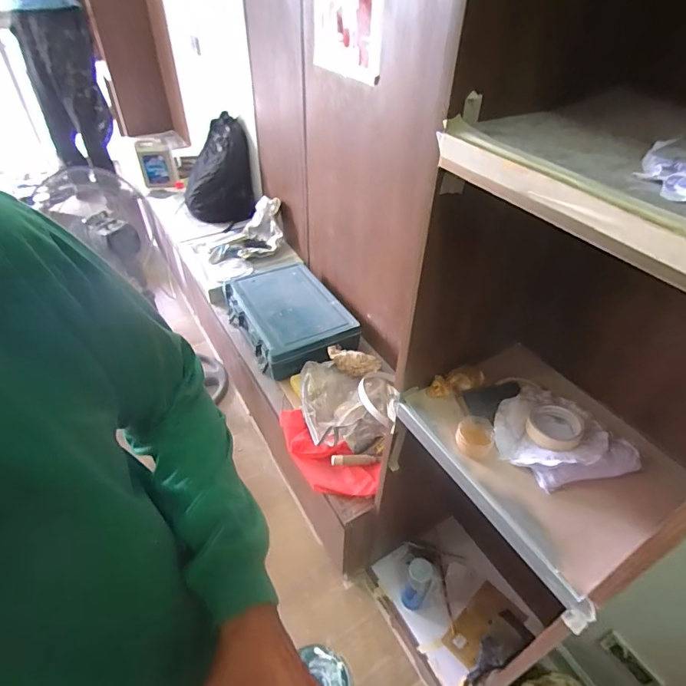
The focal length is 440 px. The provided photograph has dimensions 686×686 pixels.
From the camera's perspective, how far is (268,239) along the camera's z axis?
6.328ft

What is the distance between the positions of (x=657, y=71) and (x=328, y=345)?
1.051 meters

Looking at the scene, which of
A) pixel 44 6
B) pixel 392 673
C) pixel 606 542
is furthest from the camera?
pixel 44 6

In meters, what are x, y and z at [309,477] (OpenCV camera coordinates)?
(-0.091, 0.368, 1.204)

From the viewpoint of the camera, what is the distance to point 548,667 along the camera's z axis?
108.2 centimetres

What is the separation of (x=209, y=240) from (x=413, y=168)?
1.227 metres

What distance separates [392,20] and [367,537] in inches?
57.06

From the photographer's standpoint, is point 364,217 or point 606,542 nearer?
point 606,542

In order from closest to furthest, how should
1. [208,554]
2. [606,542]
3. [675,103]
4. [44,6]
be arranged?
1. [208,554]
2. [675,103]
3. [606,542]
4. [44,6]

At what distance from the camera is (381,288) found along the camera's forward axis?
1.487 meters

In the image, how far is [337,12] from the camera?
46.91 inches

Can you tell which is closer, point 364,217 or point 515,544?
point 515,544

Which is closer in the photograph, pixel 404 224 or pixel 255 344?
pixel 404 224

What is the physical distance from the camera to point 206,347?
214.2 cm

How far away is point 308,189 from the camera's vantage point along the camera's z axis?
1.762 metres

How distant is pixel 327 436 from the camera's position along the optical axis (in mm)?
1204

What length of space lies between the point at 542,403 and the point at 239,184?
168.9cm

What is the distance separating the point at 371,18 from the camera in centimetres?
105.6

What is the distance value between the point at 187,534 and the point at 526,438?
605 millimetres

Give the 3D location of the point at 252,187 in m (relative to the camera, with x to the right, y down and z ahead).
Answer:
(-0.409, -0.699, 1.982)

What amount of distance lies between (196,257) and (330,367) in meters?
1.030

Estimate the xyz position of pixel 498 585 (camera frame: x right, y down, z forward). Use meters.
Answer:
(0.471, 0.736, 1.336)

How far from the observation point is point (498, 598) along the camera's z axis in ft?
4.356
